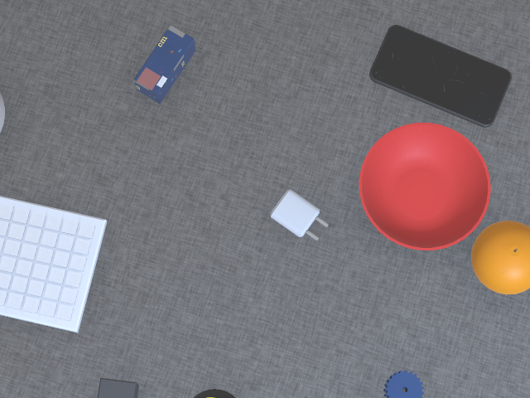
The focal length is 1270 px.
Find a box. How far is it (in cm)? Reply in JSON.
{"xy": [165, 64], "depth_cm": 144.5}
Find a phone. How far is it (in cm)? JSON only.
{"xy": [440, 75], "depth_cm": 147.5}
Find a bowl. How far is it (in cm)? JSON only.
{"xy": [425, 186], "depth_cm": 145.0}
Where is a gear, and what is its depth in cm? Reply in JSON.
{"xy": [404, 383], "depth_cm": 138.2}
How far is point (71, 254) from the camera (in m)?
1.423
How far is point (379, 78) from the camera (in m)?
1.475
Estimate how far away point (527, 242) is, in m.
1.366
